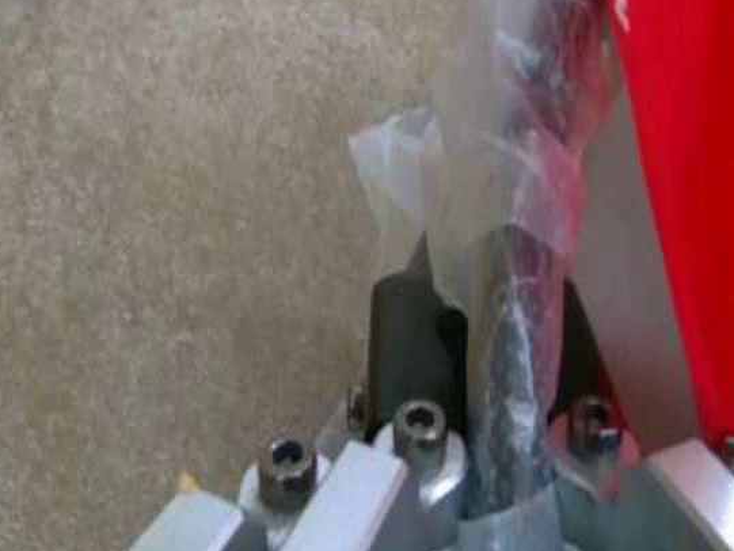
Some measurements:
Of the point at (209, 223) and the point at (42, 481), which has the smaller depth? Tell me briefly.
the point at (42, 481)
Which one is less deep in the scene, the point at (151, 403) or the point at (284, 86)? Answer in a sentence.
The point at (151, 403) is closest.
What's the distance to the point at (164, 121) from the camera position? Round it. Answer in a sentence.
It's 18 in away.
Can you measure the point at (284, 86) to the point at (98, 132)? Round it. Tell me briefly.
5 in or so.
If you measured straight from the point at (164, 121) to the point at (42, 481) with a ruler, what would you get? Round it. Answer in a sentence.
I get 7 in.
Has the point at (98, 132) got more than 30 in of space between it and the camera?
No
